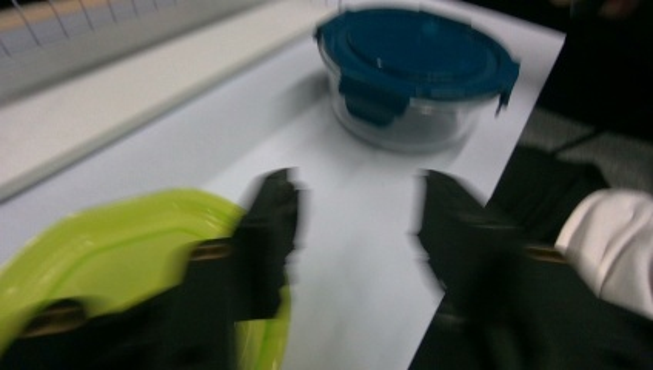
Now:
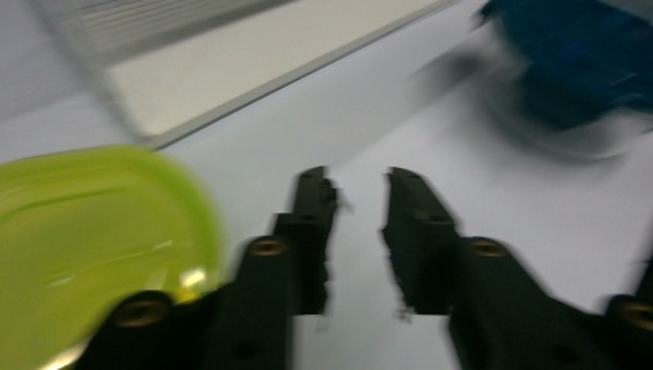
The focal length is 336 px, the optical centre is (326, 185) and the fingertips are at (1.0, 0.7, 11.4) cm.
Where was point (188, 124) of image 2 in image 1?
[34, 172]
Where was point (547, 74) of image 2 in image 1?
[355, 82]
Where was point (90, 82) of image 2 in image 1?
out of view
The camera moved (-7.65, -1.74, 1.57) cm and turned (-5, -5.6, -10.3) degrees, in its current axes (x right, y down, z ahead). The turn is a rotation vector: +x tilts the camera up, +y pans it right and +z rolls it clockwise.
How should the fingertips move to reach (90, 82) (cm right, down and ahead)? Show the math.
Match in image 1: out of view, so can't triangulate
Estimated depth ≈ 23.2 cm
Right of the camera ≈ -16.6 cm
Down from the camera ≈ -7.2 cm
From the fingertips = (right, down, depth) - fingertips = (-16.6, -7.2, 23.2) - (1.0, 0.7, 11.4) = (-17.6, -7.9, 11.8) cm
Would the fingertips close on that exact spot? no
